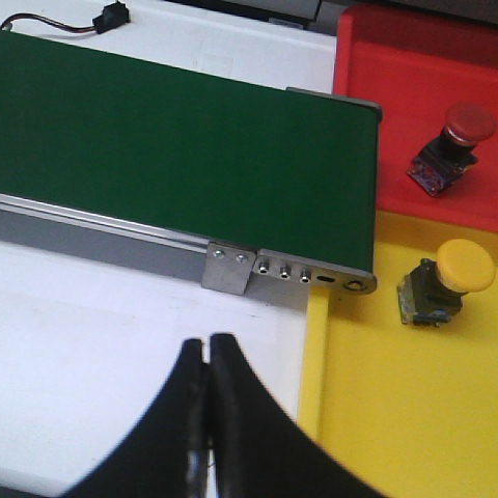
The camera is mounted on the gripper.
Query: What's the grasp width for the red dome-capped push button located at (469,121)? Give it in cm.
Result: approx. 3.6 centimetres
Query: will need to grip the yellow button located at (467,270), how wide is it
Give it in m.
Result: approx. 0.036 metres
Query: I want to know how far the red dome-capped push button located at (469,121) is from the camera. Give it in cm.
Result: approx. 39.4 centimetres
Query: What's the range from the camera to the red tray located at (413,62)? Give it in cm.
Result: approx. 54.2 centimetres
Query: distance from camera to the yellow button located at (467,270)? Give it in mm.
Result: approx. 333 millimetres
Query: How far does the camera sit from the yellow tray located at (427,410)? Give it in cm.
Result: approx. 36.0 centimetres
